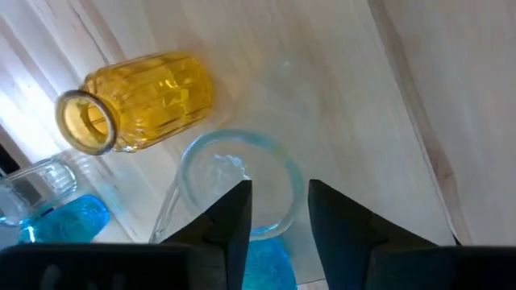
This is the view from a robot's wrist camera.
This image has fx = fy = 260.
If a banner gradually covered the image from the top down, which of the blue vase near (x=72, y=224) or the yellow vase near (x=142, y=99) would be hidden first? the yellow vase
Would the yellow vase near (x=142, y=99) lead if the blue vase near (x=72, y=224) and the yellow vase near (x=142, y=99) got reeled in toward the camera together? yes
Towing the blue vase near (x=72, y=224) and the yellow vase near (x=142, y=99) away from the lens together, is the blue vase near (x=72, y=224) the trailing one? no
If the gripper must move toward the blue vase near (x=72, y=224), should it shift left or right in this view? left
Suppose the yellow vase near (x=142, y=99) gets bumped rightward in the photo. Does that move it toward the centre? yes
